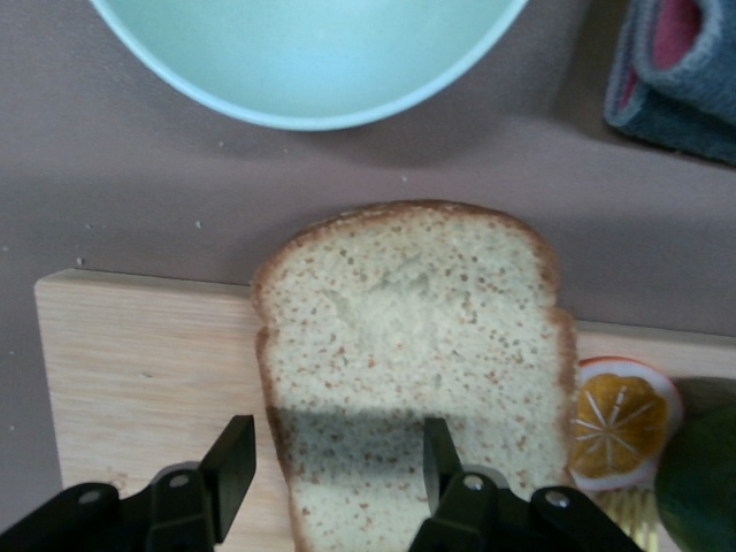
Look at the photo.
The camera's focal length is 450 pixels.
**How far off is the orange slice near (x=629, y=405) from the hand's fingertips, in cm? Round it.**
Around 11 centimeters, I'd say.

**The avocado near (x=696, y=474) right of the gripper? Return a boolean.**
True

